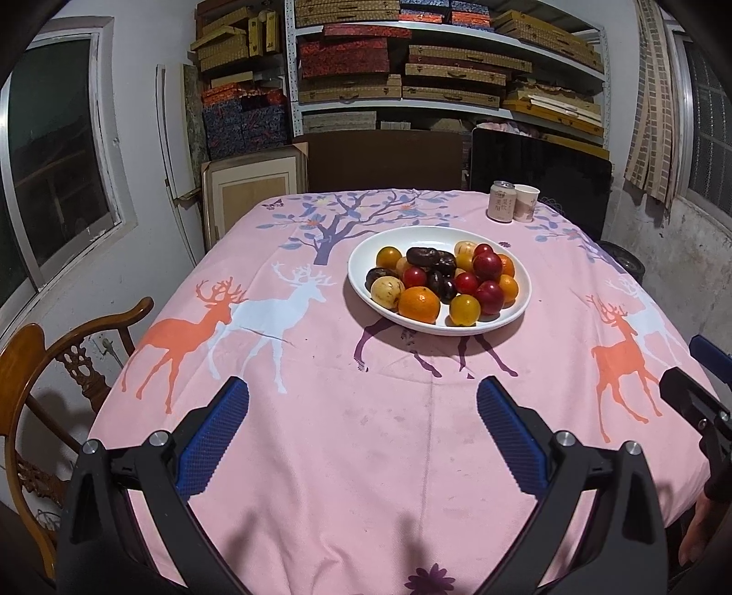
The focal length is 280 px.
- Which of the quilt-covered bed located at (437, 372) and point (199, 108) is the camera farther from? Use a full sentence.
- I can't answer that: there isn't a quilt-covered bed in the photo.
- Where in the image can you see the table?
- (366, 458)
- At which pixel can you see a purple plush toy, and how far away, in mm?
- I'd need a view that shows the purple plush toy, and this one doesn't.
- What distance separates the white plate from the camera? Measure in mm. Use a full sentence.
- The z-distance from the camera to the white plate is 308mm.
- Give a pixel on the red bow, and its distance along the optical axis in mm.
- This photo doesn't show any red bow.
